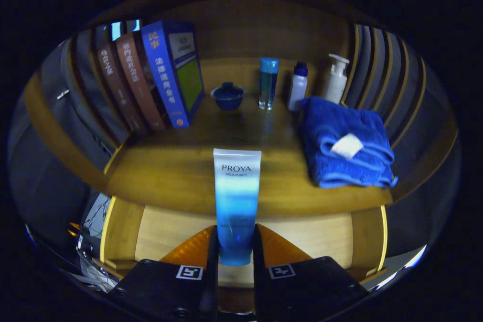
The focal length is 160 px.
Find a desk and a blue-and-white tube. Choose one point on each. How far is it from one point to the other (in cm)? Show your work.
Desk: pixel (166, 170), depth ≈ 23.7 cm
Blue-and-white tube: pixel (236, 194), depth ≈ 10.8 cm
Offset across the image ≈ 11.5 cm
Depth offset = 23.7 - 10.8 = 12.9 cm
Distance = √(offset across the image² + depth offset²) = √(11.5² + 12.9²) = 17.3 cm
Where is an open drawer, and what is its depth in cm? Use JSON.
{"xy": [166, 232], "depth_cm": 27.2}
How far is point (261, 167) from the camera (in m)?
0.237
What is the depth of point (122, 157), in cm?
25.9
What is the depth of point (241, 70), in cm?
33.0
